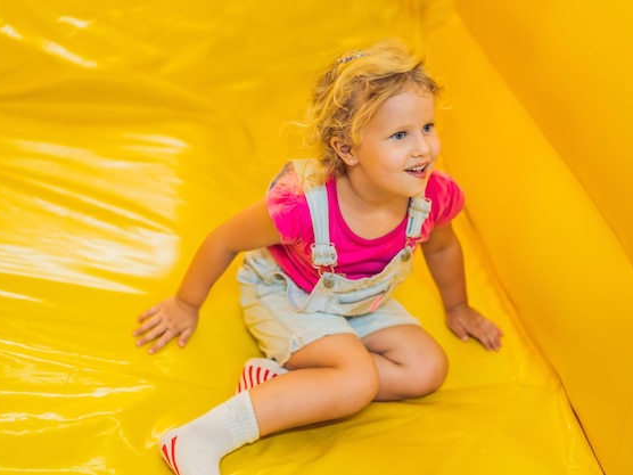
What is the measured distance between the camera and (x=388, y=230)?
46.1 inches

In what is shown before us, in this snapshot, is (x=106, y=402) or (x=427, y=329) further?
(x=427, y=329)

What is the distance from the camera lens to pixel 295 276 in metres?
1.22

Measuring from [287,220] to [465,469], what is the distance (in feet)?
1.25

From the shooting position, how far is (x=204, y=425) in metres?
1.07

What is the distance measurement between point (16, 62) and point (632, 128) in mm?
1111

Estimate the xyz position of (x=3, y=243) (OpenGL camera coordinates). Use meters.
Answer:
(-0.49, -0.01, -1.35)

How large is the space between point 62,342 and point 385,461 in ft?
1.56

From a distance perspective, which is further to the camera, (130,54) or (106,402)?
(130,54)

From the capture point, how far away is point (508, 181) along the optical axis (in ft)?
4.51

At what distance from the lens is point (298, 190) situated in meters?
1.14

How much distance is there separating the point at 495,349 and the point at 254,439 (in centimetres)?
41

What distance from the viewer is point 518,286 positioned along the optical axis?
1.33 m

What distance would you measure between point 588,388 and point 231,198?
2.24ft

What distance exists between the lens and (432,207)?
1.19 meters

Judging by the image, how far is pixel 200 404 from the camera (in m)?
1.16

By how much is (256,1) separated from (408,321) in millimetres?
769

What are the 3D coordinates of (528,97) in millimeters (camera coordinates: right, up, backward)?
(327, 216, -1346)

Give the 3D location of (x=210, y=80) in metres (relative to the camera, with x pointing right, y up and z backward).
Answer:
(-0.21, 0.31, -1.69)

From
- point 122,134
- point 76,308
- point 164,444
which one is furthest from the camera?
point 122,134

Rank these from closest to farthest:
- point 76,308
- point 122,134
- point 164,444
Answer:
1. point 164,444
2. point 76,308
3. point 122,134

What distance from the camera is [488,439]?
112cm

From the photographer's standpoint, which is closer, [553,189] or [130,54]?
[553,189]
